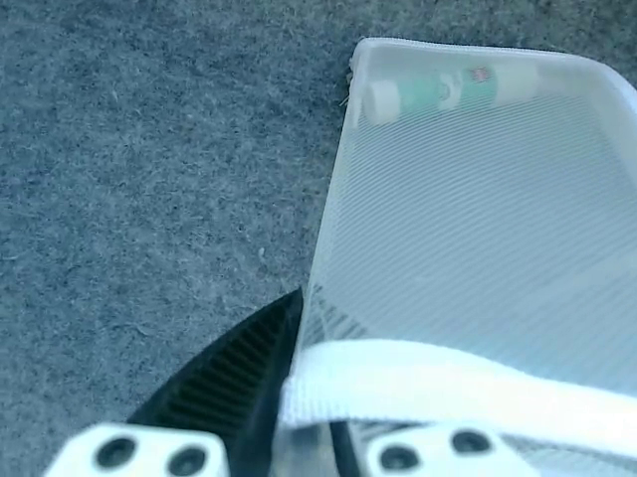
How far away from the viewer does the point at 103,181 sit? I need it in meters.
0.243
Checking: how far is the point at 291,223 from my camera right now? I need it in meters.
0.248
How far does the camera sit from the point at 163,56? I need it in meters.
0.241
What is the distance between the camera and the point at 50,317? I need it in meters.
0.247
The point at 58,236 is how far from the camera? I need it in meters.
0.244
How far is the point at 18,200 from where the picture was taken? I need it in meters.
0.243
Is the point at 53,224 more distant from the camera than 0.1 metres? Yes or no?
Yes
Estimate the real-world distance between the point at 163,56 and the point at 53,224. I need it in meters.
0.108
